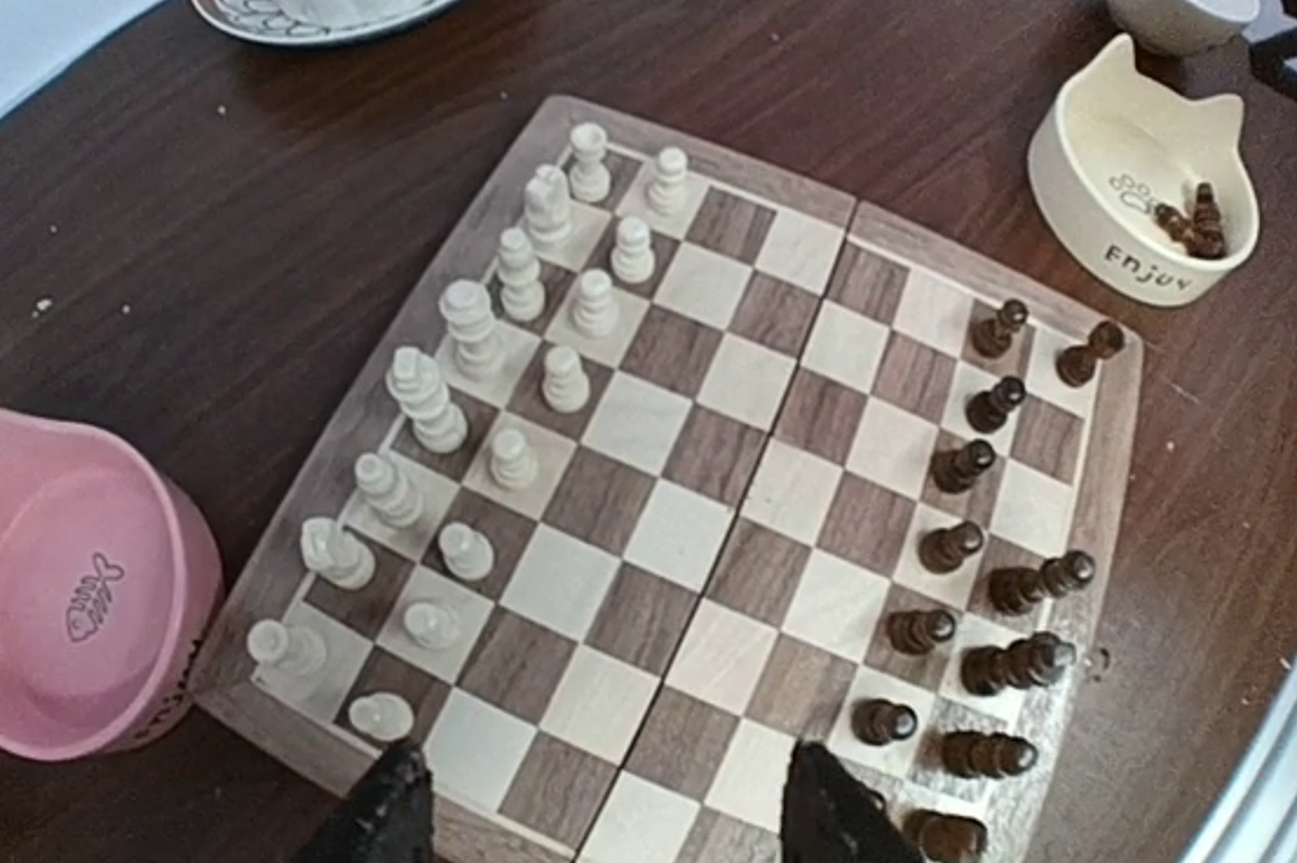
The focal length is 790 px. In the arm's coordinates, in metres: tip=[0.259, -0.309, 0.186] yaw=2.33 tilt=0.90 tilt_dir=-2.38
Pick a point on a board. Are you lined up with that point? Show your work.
Board: pixel (707, 561)
Going straight down, the gripper lands at: (611, 763)
Offset right in the picture ~ 0.031 m
Offset up in the picture ~ 0.064 m
Picture right, in the arm's axes = (cos(yaw), sin(yaw)) = (cos(2.33), sin(2.33)) = (-0.688, 0.725)
Picture up, in the arm's axes = (-sin(yaw), cos(yaw)) = (-0.725, -0.688)
Move = offset right * picture right + offset up * picture up = 0.031 * (-0.688, 0.725) + 0.064 * (-0.725, -0.688) = (-0.068, -0.022) m
New position = tip + move = (0.259, -0.309) + (-0.068, -0.022) = (0.191, -0.331) m
Length of the move = sqrt((-0.068)**2 + (-0.022)**2) = 0.071 m
Lined up (within 0.02 m)? 0.071 >= 0.02, so no
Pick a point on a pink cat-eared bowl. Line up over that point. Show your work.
Pink cat-eared bowl: pixel (59, 589)
Going straight down, the gripper lands at: (611, 763)
Offset right in the picture ~ -0.221 m
Offset up in the picture ~ 0.043 m
Picture right, in the arm's axes = (cos(yaw), sin(yaw)) = (cos(2.33), sin(2.33)) = (-0.688, 0.725)
Picture up, in the arm's axes = (-sin(yaw), cos(yaw)) = (-0.725, -0.688)
Move = offset right * picture right + offset up * picture up = -0.221 * (-0.688, 0.725) + 0.043 * (-0.725, -0.688) = (0.121, -0.190) m
New position = tip + move = (0.259, -0.309) + (0.121, -0.190) = (0.380, -0.499) m
Length of the move = sqrt(0.121**2 + (-0.190)**2) = 0.225 m
Lined up to begin with (within 0.02 m)? 0.225 >= 0.02, so no
